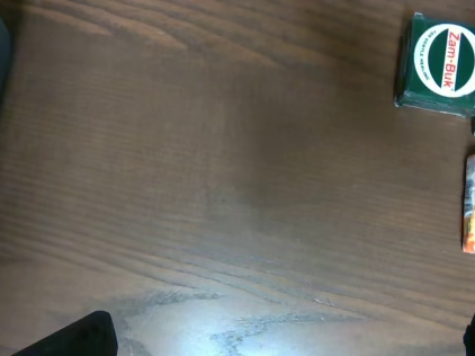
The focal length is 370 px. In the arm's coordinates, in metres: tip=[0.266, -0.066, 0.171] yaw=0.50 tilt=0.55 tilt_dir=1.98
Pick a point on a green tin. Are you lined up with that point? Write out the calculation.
Green tin: pixel (442, 64)
Where the gripper would land: (272, 270)
Offset right in the image ≈ 0.121 m
Offset up in the image ≈ 0.150 m
Image right, in the arm's axes = (cos(yaw), sin(yaw)) = (cos(0.50), sin(0.50)) = (0.878, 0.479)
Image up, in the arm's axes = (-sin(yaw), cos(yaw)) = (-0.479, 0.878)
Move = offset right × image right + offset up × image up = 0.121 × (0.878, 0.479) + 0.150 × (-0.479, 0.878) = (0.034, 0.190) m
Target = tip + move = (0.266, -0.066) + (0.034, 0.190) = (0.300, 0.124) m
Length of the move = √(0.034² + 0.190²) = 0.193 m
Lined up (within 0.02 m)? 0.193 ≥ 0.02, so no
